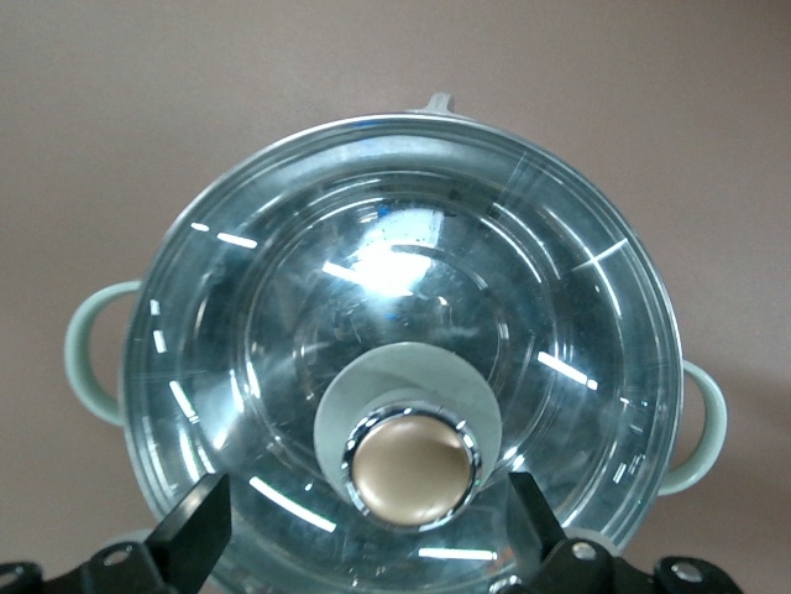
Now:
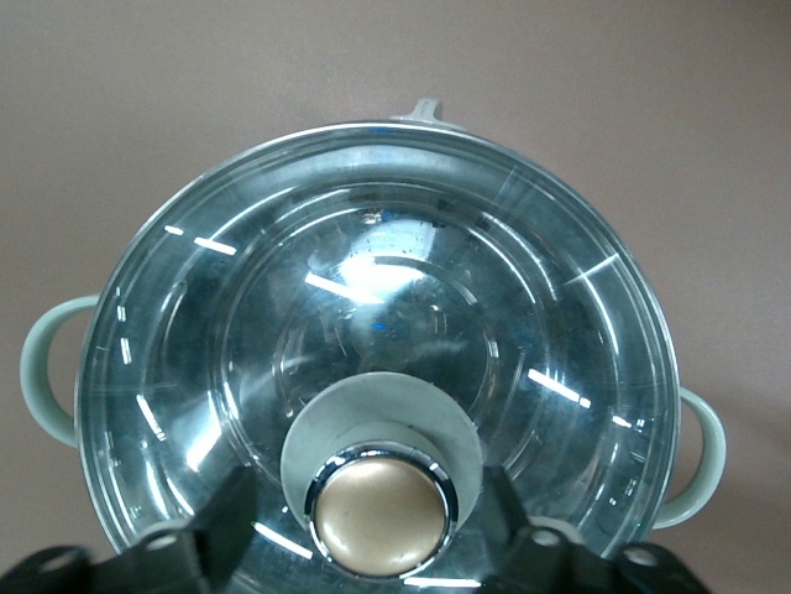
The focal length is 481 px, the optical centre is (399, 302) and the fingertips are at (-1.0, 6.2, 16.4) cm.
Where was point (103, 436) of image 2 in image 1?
[143, 419]
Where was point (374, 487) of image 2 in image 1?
[405, 444]
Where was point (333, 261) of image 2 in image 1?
[349, 251]
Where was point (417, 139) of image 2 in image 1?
[434, 129]
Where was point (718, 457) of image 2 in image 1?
[720, 428]
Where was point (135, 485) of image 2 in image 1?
[172, 464]
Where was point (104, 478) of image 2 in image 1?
[145, 457]
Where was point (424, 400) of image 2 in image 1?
[446, 368]
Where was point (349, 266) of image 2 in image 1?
[365, 255]
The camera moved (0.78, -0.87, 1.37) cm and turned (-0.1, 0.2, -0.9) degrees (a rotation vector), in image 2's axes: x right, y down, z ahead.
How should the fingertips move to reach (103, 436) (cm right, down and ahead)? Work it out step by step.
Same point in image 1: (143, 419)
Lens distortion: small
Corrected for the turn = (143, 419) rotated by (0.1, -0.2, 0.9) degrees = (139, 414)
Disparity in x = 139 - 103 = 36 px
Pixels from centre = 139 - 399 = -260 px
Depth = (focal length · move right - pixels from centre · move ahead) / disparity = (481 · 0.78 - (-260) · 1.37) / 36 = (375.18 - (-356.2)) / 36 = 731.38 / 36 = 20.3 cm
Right of the camera ≈ -12.7 cm
Down from the camera ≈ 5.7 cm
Offset = (right, down, depth) - fingertips = (-12.7, 5.7, 20.3) - (-1.0, 6.2, 16.4) = (-11.7, -0.5, 3.9) cm
Is that point where the fingertips would close? no
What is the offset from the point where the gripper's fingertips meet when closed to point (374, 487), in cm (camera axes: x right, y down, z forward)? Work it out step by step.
Same point in image 1: (405, 444)
Lens distortion: small
Corrected for the turn = (405, 444) rotated by (0.1, -0.2, 0.9) degrees = (401, 443)
Disparity in y = 443 - 487 = -44 px
Pixels from centre = 443 - 302 = 141 px
Depth = (focal length · move down - pixels from centre · move ahead) / disparity = (481 · (-0.87) - 141 · 1.37) / (-44) = (-418.47 - 193.17) / (-44) = -611.64 / (-44) = 13.9 cm
Right of the camera = (x - centre x) · depth / focal length = (374 - 399) · 13.9 / 481 = -0.7 cm
Down from the camera = (y - centre y) · depth / focal length = (487 - 302) · 13.9 / 481 = 5.3 cm
Offset = (right, down, depth) - fingertips = (-0.7, 5.3, 13.9) - (-1.0, 6.2, 16.4) = (0.3, -0.9, -2.5) cm
Is that point where the fingertips would close? maybe
